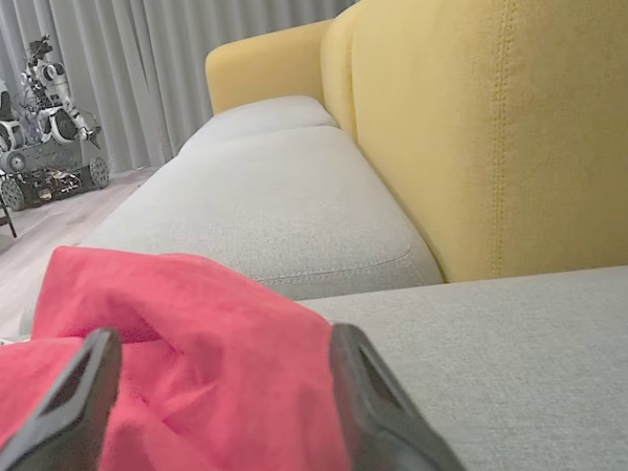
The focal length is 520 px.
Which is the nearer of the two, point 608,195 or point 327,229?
point 608,195

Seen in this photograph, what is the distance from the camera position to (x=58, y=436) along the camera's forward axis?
72 mm

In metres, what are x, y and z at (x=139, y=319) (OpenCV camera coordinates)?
(-0.063, 0.030, 0.179)

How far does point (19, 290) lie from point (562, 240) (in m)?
1.695

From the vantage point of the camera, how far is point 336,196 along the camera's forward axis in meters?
0.806

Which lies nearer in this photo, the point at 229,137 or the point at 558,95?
the point at 558,95

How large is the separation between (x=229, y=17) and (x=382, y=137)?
2.857 m

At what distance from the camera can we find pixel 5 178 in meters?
3.064

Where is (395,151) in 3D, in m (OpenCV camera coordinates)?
(0.130, -0.136, 0.925)

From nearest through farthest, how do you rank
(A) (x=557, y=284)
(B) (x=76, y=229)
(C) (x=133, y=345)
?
(C) (x=133, y=345), (A) (x=557, y=284), (B) (x=76, y=229)

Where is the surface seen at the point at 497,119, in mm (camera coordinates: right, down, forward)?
(167, -106, 536)

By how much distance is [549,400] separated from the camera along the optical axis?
0.931 feet

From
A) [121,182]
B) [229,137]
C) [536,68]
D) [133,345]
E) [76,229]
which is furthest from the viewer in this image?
[121,182]

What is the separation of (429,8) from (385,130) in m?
0.355

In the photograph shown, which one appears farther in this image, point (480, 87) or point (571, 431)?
point (480, 87)

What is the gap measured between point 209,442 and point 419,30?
0.669 meters

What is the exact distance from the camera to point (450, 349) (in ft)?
1.117

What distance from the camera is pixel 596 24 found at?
1.619 ft

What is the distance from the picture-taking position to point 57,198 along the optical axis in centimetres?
316.5

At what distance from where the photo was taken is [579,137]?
52.0 cm

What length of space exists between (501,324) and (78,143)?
3429mm

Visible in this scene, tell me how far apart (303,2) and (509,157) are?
3.353m

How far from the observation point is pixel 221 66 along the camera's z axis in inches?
111.92
